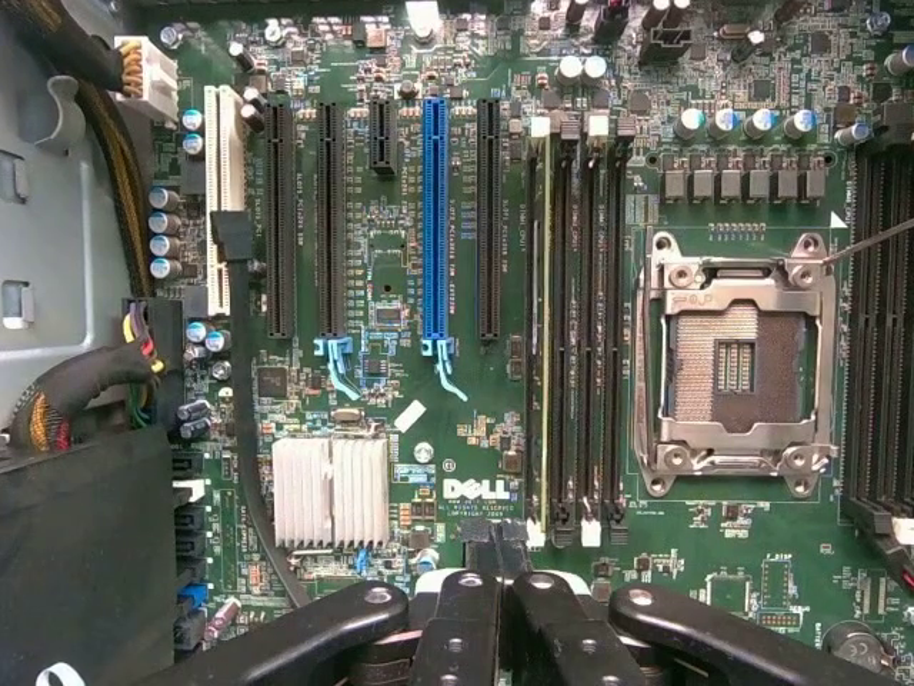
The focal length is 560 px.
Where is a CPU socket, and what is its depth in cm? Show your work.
Location: (734, 393)
Edges: (734, 474), (736, 258)
Span in the image = sqrt((736 - 734)**2 + (474 - 258)**2) = 216 px
Physical span ~ 8.4 cm
Depth = focal length * physical span / span in the image = 560 * 8.4 / 216 = 21.8 cm
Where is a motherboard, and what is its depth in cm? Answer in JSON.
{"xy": [449, 186], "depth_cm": 22.2}
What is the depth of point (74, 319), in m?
0.197
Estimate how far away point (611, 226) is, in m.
0.217
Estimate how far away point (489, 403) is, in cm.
22.6
